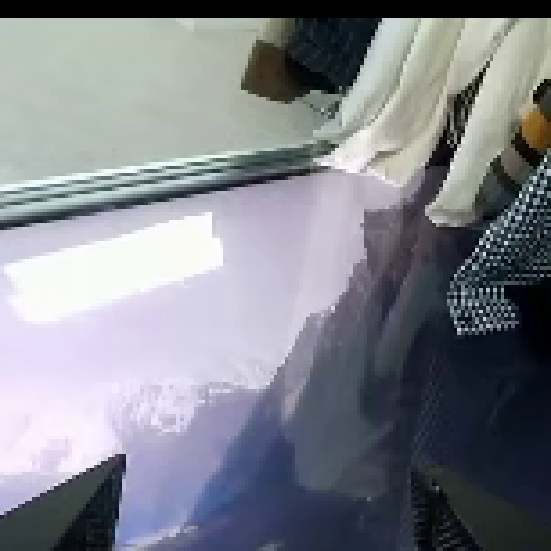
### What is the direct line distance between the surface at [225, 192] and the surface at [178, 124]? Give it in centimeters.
21.0 cm

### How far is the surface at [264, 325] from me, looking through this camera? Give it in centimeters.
85.7 cm

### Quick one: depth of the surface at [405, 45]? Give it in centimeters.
105.4 cm

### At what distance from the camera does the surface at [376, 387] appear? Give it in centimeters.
82.4 cm

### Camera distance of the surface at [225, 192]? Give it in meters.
1.047 m

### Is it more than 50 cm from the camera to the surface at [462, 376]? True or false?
True

